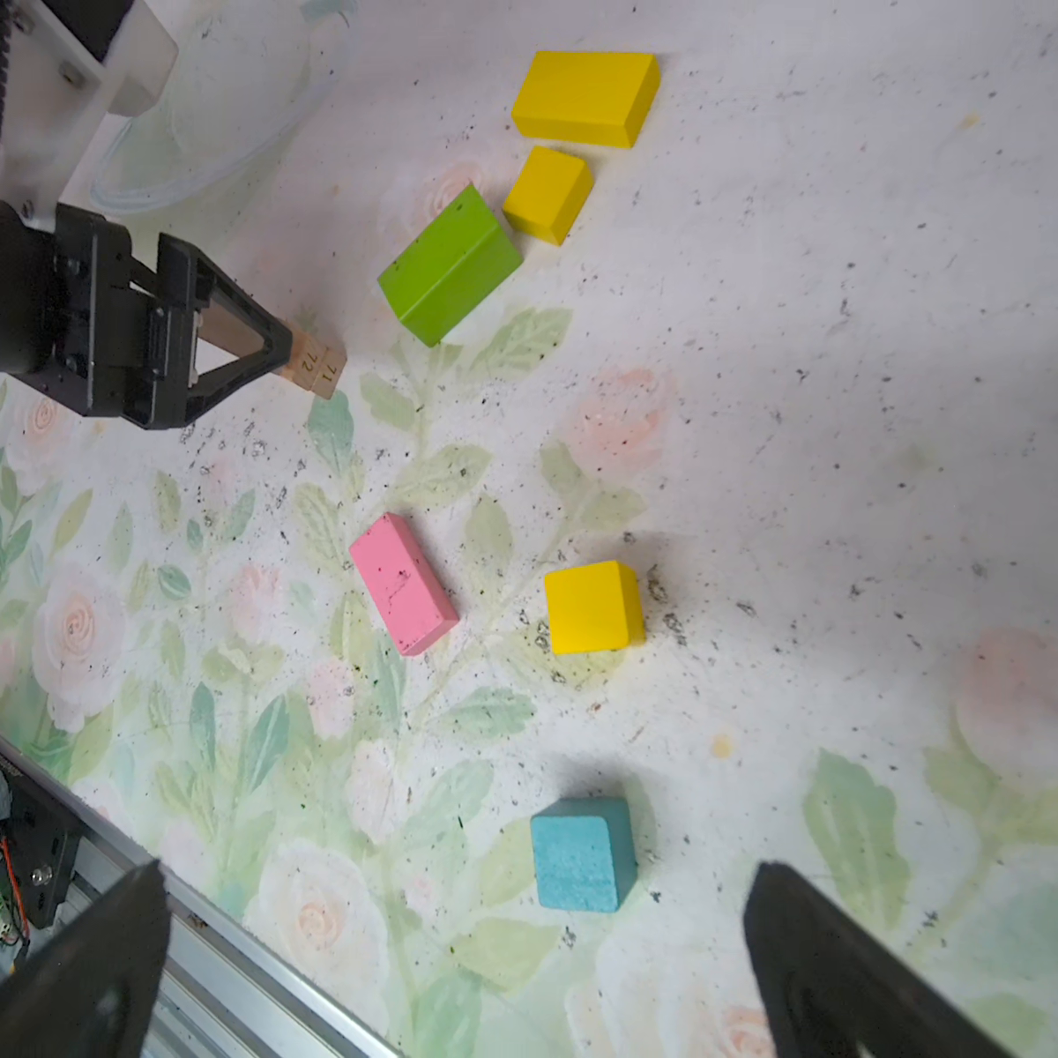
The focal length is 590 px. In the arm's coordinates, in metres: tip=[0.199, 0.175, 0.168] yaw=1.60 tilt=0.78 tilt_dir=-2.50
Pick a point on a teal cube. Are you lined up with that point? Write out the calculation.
Teal cube: at (583, 831)
Where the gripper would land, going straight down: (654, 754)
Error right in the picture: about -0.020 m
Error up in the picture: about -0.022 m
Picture right, in the arm's axes = (cos(yaw), sin(yaw)) = (cos(1.60), sin(1.60)) = (-0.029, 1.000)
Picture up, in the arm's axes = (-sin(yaw), cos(yaw)) = (-1.000, -0.029)
Move = error right * picture right + error up * picture up = -0.020 * (-0.029, 1.000) + (-0.022) * (-1.000, -0.029) = (0.023, -0.019) m
Goal = tip + move = (0.199, 0.175) + (0.023, -0.019) = (0.222, 0.156) m
Length of the move = sqrt(0.023^2 + (-0.019)^2) = 0.030 m
Lined up (within 0.02 m)? 0.030 >= 0.02, so no
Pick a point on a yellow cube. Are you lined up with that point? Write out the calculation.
Yellow cube: at (594, 592)
Where the gripper would land, going straight down: (654, 754)
Error right in the picture: about -0.012 m
Error up in the picture: about 0.057 m
Picture right, in the arm's axes = (cos(yaw), sin(yaw)) = (cos(1.60), sin(1.60)) = (-0.029, 1.000)
Picture up, in the arm's axes = (-sin(yaw), cos(yaw)) = (-1.000, -0.029)
Move = error right * picture right + error up * picture up = -0.012 * (-0.029, 1.000) + 0.057 * (-1.000, -0.029) = (-0.057, -0.014) m
Goal = tip + move = (0.199, 0.175) + (-0.057, -0.014) = (0.142, 0.161) m
Length of the move = sqrt((-0.057)^2 + (-0.014)^2) = 0.059 m
Lined up (within 0.02 m)? 0.059 >= 0.02, so no
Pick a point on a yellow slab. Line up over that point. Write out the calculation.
Yellow slab: at (589, 93)
Where the gripper would land, going straight down: (654, 754)
Error right in the picture: about -0.011 m
Error up in the picture: about 0.266 m
Picture right, in the arm's axes = (cos(yaw), sin(yaw)) = (cos(1.60), sin(1.60)) = (-0.029, 1.000)
Picture up, in the arm's axes = (-sin(yaw), cos(yaw)) = (-1.000, -0.029)
Move = error right * picture right + error up * picture up = -0.011 * (-0.029, 1.000) + 0.266 * (-1.000, -0.029) = (-0.266, -0.019) m
Goal = tip + move = (0.199, 0.175) + (-0.266, -0.019) = (-0.067, 0.156) m
Length of the move = sqrt((-0.266)^2 + (-0.019)^2) = 0.267 m
Lined up to begin with (within 0.02 m)? 0.267 >= 0.02, so no
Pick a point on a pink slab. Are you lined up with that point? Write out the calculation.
Pink slab: at (413, 604)
Where the gripper would land, going straight down: (654, 754)
Error right in the picture: about -0.102 m
Error up in the picture: about 0.058 m
Picture right, in the arm's axes = (cos(yaw), sin(yaw)) = (cos(1.60), sin(1.60)) = (-0.029, 1.000)
Picture up, in the arm's axes = (-sin(yaw), cos(yaw)) = (-1.000, -0.029)
Move = error right * picture right + error up * picture up = -0.102 * (-0.029, 1.000) + 0.058 * (-1.000, -0.029) = (-0.055, -0.104) m
Goal = tip + move = (0.199, 0.175) + (-0.055, -0.104) = (0.144, 0.071) m
Length of the move = sqrt((-0.055)^2 + (-0.104)^2) = 0.118 m
Lined up (within 0.02 m)? 0.118 >= 0.02, so no
